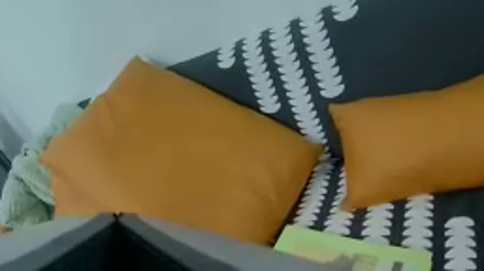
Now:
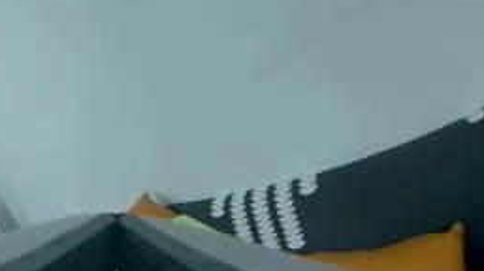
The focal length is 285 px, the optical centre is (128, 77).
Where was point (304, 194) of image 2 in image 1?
[340, 20]
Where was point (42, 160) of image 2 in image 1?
[20, 47]
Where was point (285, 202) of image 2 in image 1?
[315, 34]
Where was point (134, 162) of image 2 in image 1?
[119, 20]
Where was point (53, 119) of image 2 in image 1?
out of view
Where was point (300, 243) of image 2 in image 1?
[338, 89]
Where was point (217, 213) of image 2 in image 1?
[226, 63]
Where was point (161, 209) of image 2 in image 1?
[156, 72]
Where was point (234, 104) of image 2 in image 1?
out of view
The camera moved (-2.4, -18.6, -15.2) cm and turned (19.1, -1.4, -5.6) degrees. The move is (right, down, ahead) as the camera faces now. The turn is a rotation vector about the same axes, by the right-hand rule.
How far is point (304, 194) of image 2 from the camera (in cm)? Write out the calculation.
Match in image 1: (340, 20)
Lens distortion: too large to triangulate
Depth by eye ≈ 57.6 cm
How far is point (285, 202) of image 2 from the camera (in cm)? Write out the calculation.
Match in image 1: (315, 34)
Lens distortion: too large to triangulate
Depth by eye ≈ 60.6 cm
